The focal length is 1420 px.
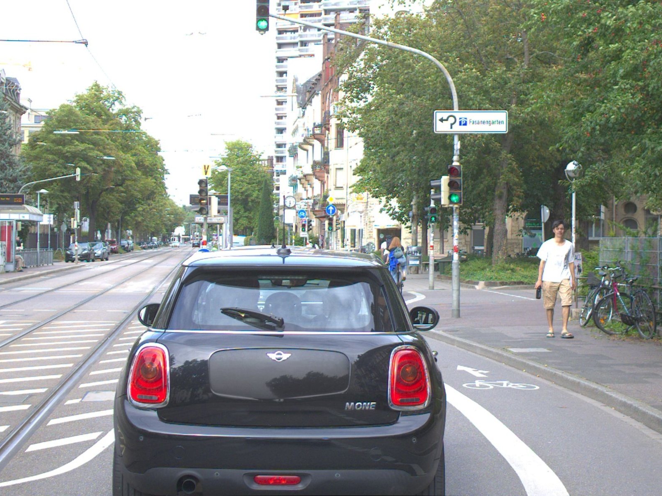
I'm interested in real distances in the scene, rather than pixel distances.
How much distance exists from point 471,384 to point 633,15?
4.39 metres

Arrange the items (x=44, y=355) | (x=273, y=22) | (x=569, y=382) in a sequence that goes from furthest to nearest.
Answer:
(x=273, y=22)
(x=44, y=355)
(x=569, y=382)

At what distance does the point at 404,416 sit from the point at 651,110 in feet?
33.2

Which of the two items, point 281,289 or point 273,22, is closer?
point 281,289

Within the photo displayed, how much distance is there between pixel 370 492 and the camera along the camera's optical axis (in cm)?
662

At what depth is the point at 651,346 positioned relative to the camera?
19905mm

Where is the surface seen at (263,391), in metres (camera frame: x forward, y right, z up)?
(6.68, -0.32, -0.67)

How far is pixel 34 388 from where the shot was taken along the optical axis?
1480 centimetres

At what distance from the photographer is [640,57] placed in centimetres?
1577

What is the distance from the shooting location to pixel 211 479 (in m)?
6.50

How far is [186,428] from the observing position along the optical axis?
22.0 ft

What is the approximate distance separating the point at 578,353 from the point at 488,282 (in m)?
28.6

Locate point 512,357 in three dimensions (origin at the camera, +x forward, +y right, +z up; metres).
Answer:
(18.28, 2.35, -1.41)

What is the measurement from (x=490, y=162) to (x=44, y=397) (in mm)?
37735

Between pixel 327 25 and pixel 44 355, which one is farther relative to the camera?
pixel 327 25

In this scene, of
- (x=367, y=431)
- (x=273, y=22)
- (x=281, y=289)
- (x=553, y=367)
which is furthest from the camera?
(x=273, y=22)

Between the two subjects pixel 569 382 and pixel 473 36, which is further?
pixel 473 36

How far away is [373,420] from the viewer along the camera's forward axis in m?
6.73

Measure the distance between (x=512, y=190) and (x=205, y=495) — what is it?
4484 cm

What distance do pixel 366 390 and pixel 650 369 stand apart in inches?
400

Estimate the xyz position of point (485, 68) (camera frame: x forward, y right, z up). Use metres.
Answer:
(48.19, 5.27, 6.08)

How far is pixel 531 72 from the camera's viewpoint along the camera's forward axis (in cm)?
4848

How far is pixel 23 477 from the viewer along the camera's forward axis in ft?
30.6
